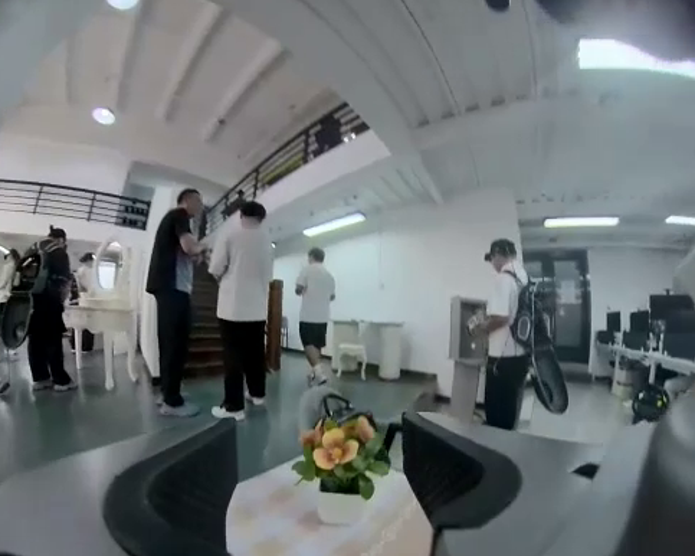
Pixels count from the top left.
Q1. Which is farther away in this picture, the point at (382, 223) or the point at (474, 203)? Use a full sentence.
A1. Of the two, the point at (382, 223) and the point at (474, 203), the farther is the point at (382, 223).

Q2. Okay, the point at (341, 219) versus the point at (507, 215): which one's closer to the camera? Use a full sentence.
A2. Comparing the point at (341, 219) and the point at (507, 215), the smaller distance from the camera belongs to the point at (507, 215).

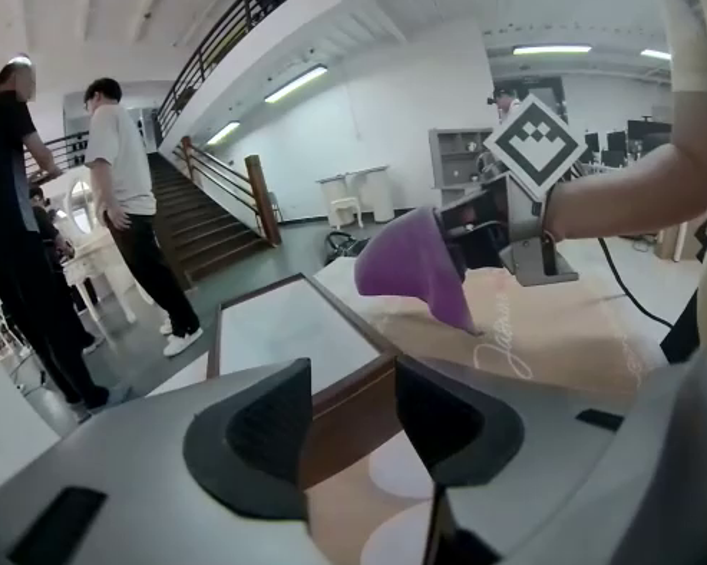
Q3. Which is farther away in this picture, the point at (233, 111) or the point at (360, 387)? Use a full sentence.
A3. Of the two, the point at (233, 111) and the point at (360, 387), the farther is the point at (233, 111).

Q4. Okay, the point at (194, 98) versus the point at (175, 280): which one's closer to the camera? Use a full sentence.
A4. Comparing the point at (194, 98) and the point at (175, 280), the smaller distance from the camera belongs to the point at (175, 280).

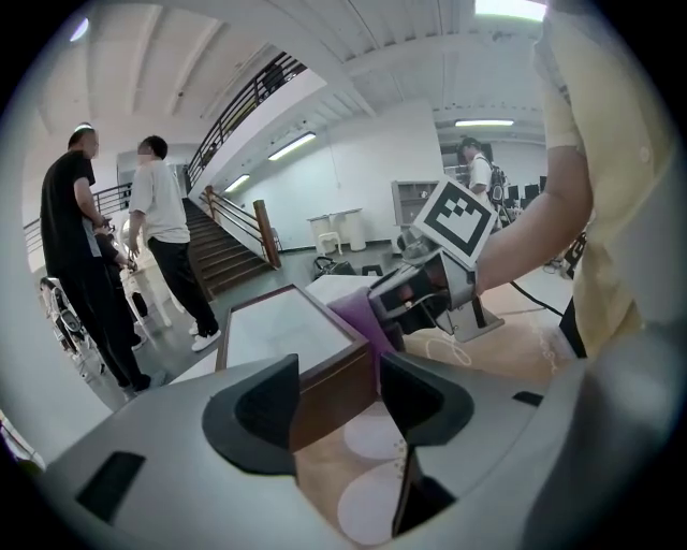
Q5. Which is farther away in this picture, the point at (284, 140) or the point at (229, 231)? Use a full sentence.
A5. Of the two, the point at (284, 140) and the point at (229, 231), the farther is the point at (229, 231).

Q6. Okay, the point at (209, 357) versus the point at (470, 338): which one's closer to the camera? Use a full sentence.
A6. Comparing the point at (209, 357) and the point at (470, 338), the smaller distance from the camera belongs to the point at (470, 338).

